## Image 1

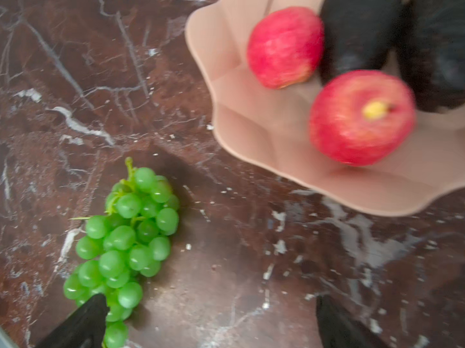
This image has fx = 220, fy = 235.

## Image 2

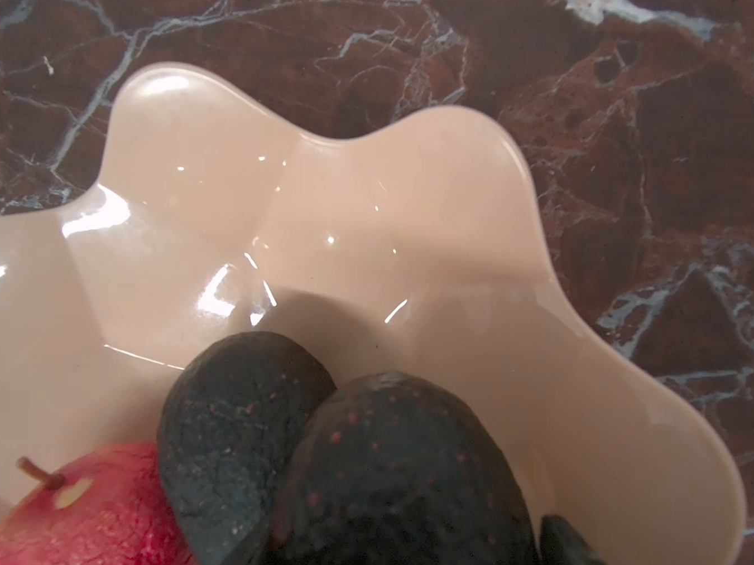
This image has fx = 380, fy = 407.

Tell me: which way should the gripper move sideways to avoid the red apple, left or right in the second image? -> right
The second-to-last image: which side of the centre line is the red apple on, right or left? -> right
